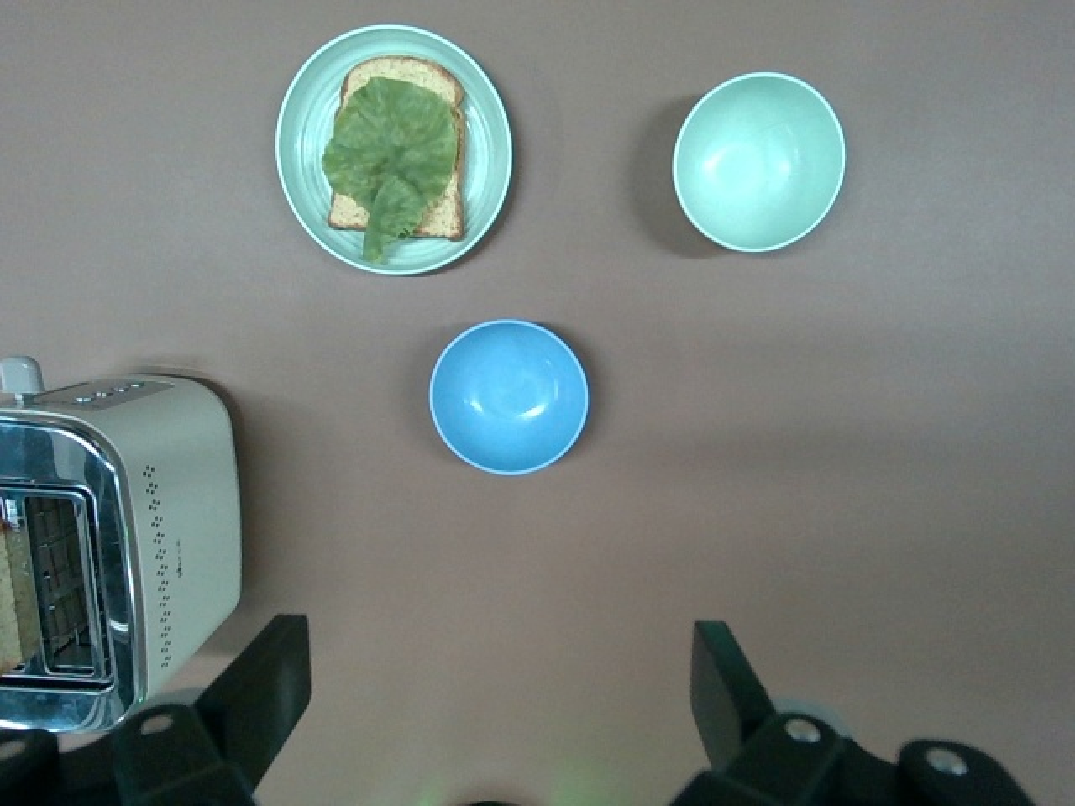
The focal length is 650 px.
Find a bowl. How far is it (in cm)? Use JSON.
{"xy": [760, 155], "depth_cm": 54.8}
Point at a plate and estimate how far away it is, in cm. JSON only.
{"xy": [308, 109], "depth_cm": 54.8}
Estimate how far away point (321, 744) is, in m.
0.694
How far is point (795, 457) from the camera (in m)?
0.612
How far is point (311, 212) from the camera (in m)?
0.564
